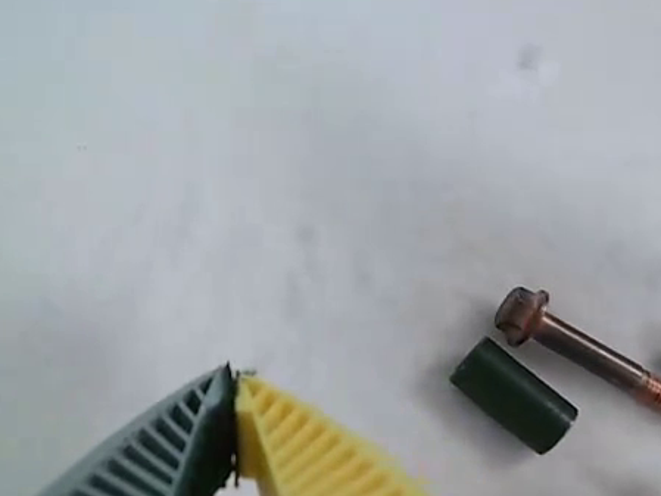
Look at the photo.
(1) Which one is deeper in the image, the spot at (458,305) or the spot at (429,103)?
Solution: The spot at (429,103), by depth.
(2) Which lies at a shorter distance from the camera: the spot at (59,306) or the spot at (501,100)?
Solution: The spot at (59,306).
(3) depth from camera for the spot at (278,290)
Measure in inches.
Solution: It's roughly 8.9 in from the lens.
